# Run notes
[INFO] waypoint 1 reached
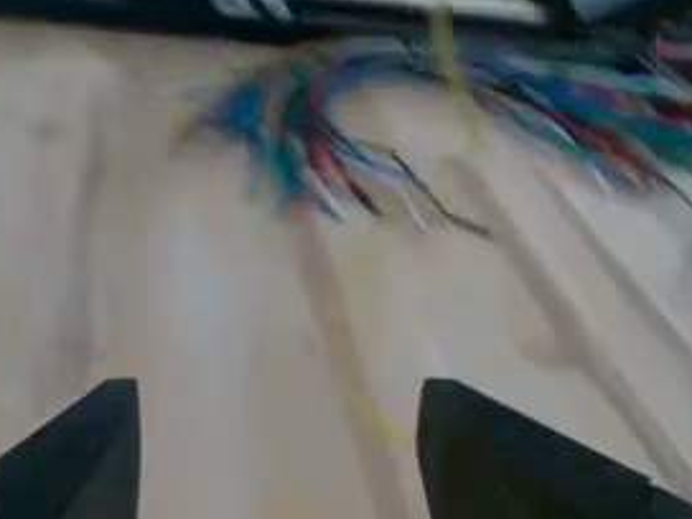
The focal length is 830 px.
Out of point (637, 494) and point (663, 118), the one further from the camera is point (663, 118).
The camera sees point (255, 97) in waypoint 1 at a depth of 49 centimetres.
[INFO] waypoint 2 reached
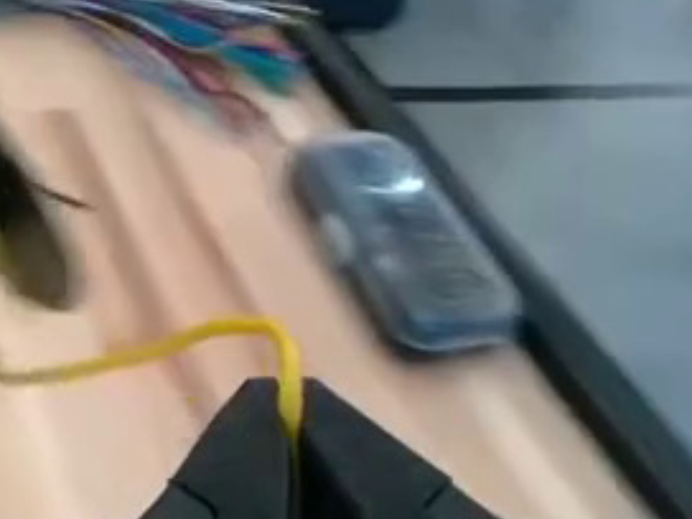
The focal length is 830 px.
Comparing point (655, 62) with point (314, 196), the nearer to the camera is point (314, 196).
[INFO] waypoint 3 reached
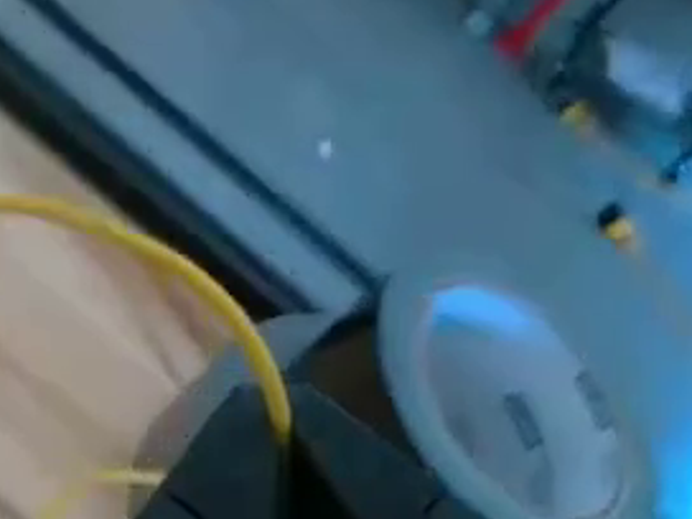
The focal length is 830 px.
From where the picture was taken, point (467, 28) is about 275 centimetres away.
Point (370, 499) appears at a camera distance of 7 centimetres.
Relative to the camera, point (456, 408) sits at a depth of 23 centimetres.
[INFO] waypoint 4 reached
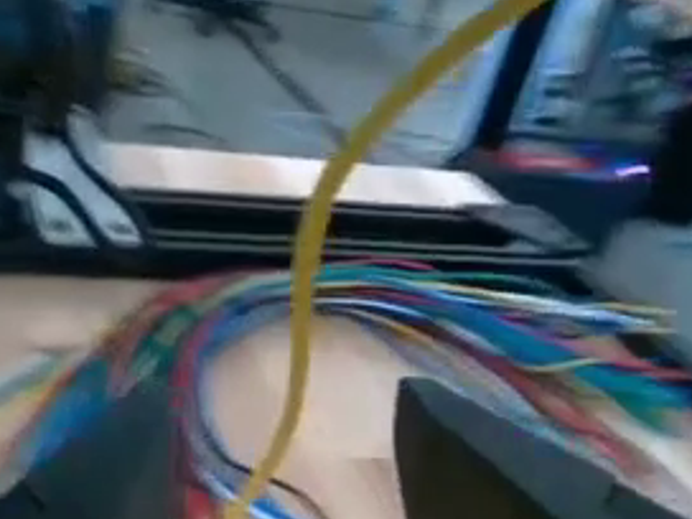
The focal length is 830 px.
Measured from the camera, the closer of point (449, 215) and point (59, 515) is point (59, 515).
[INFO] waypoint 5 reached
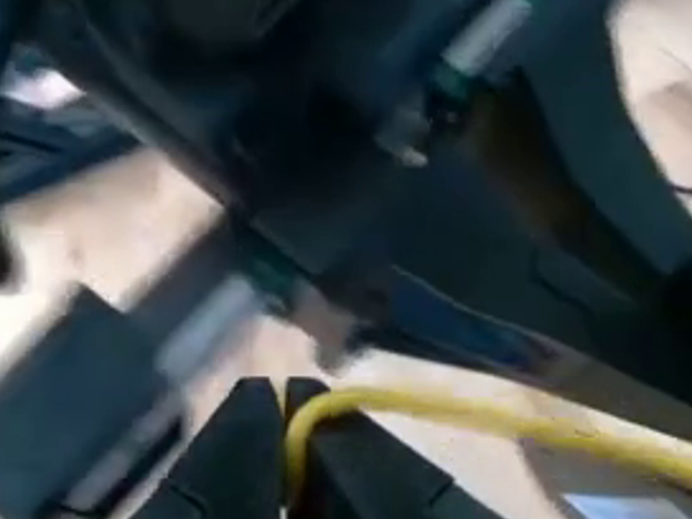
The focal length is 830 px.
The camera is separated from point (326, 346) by 15 centimetres.
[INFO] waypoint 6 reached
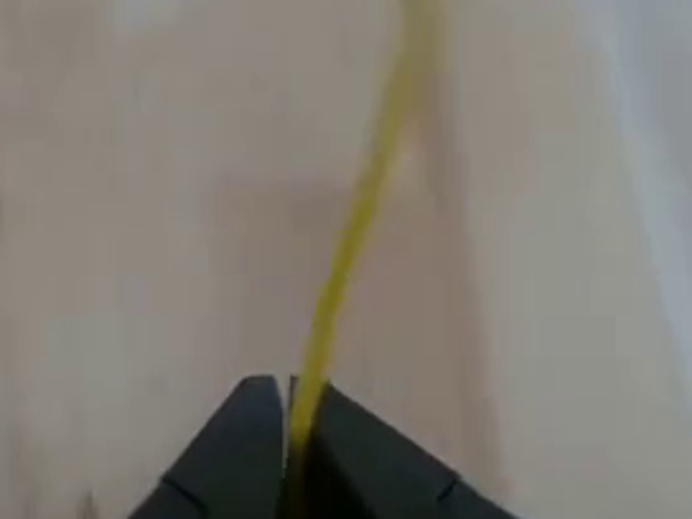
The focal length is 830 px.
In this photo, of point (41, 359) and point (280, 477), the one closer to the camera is point (280, 477).
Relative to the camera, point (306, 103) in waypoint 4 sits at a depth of 335 centimetres.
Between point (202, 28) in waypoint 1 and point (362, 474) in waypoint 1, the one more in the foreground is point (362, 474) in waypoint 1.
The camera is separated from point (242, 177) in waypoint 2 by 49 centimetres.
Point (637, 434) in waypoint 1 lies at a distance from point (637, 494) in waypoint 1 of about 29 centimetres.
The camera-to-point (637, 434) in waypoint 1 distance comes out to 35 centimetres.
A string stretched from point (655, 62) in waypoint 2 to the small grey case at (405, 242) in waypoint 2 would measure 287 centimetres.
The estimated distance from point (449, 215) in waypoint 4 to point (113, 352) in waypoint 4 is 29 centimetres.
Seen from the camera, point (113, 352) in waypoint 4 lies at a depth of 34 centimetres.
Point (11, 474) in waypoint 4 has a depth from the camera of 28 centimetres.
